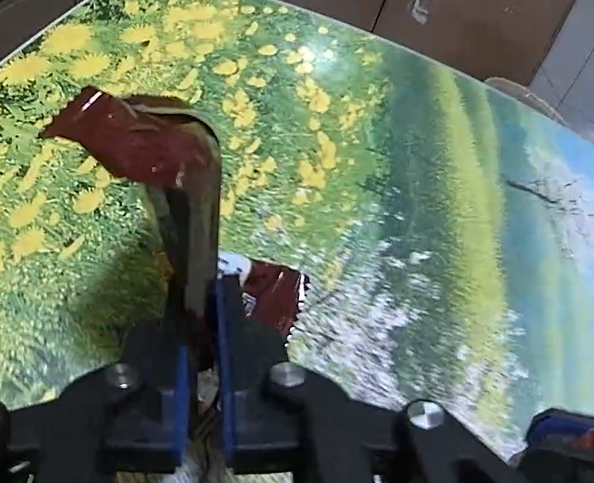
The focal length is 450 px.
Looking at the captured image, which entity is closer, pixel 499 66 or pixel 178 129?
pixel 178 129

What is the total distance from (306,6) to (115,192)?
3.265 ft

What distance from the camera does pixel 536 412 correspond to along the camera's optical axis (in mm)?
184

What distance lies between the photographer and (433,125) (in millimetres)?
293

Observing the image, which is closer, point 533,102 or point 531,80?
point 533,102

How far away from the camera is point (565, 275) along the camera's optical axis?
24.8 centimetres

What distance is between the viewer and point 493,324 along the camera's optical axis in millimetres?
207

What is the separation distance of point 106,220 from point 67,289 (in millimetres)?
37

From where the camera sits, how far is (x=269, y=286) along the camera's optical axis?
15.1 centimetres

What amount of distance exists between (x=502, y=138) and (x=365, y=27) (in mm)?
833

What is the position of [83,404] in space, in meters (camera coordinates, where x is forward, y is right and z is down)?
(0.071, -0.037, 0.031)

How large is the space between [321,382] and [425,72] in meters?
0.32

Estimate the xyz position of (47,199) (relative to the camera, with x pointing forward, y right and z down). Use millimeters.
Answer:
(169, -105, -15)

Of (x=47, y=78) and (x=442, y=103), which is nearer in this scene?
(x=47, y=78)

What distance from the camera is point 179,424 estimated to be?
0.07 meters

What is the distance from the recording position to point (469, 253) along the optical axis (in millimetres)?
230

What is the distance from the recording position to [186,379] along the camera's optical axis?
8.3cm

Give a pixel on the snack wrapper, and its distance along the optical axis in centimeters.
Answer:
[167,166], 8.4 centimeters
